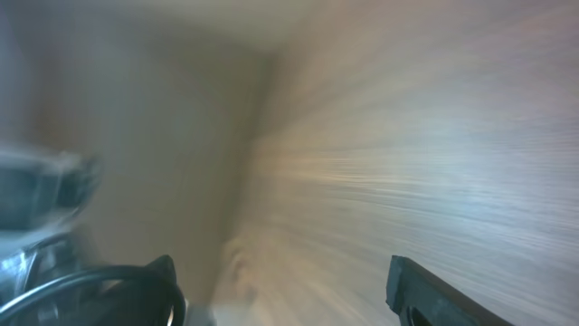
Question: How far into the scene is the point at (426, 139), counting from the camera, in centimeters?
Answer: 29.0cm

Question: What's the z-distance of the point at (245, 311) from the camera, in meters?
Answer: 0.604m

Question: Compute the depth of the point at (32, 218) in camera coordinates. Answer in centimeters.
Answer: 15.8cm

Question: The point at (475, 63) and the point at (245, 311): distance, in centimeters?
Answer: 58.2cm

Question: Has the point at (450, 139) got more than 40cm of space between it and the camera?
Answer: no

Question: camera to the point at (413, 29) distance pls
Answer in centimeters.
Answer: 34.7cm

